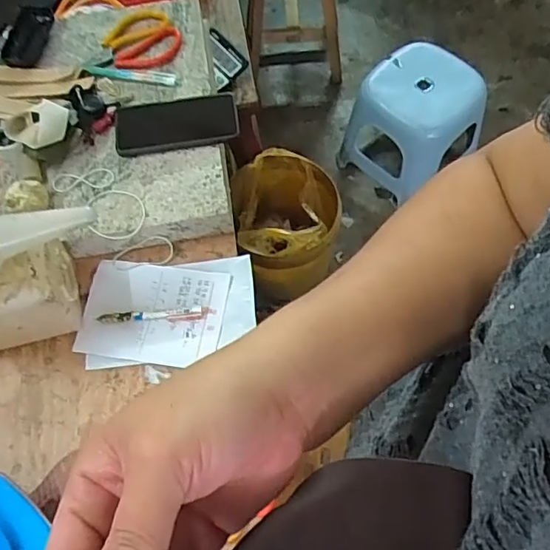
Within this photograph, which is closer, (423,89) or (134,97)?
(134,97)

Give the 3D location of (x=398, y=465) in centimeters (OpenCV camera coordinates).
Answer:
(5.2, 8.1, 23.3)

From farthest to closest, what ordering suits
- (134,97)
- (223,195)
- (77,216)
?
(134,97) → (223,195) → (77,216)

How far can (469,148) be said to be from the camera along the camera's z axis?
57.56 inches

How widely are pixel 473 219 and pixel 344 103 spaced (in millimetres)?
1511

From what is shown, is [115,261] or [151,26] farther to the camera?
[151,26]

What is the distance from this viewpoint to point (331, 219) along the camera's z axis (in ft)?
4.476

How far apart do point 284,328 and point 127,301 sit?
49.1 cm

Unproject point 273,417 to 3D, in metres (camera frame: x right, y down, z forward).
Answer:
(-0.001, 0.058, 0.222)

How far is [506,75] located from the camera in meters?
1.712

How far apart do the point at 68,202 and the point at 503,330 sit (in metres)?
0.635

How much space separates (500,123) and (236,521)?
169.7 cm

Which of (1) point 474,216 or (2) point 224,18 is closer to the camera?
(1) point 474,216

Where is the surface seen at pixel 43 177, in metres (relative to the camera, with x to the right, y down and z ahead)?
(-0.303, -0.129, 0.719)

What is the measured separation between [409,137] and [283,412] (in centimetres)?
121.4

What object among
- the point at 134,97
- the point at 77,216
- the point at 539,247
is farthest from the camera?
the point at 134,97

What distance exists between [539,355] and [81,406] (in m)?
0.585

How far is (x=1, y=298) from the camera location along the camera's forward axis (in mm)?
582

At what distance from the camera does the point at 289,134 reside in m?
1.611

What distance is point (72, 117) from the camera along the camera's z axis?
735 millimetres

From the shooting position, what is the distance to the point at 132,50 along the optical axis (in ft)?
2.623

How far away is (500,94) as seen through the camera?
5.553 feet

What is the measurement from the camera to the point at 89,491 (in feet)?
0.674
